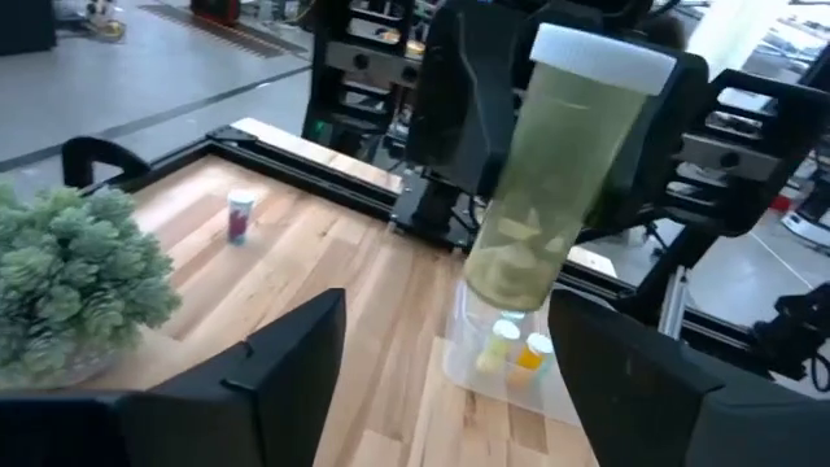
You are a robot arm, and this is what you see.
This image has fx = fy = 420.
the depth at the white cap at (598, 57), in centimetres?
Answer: The camera is 7.5 centimetres from the white cap at (598, 57).
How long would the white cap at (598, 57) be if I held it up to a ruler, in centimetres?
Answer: I'd say 2.5 centimetres.
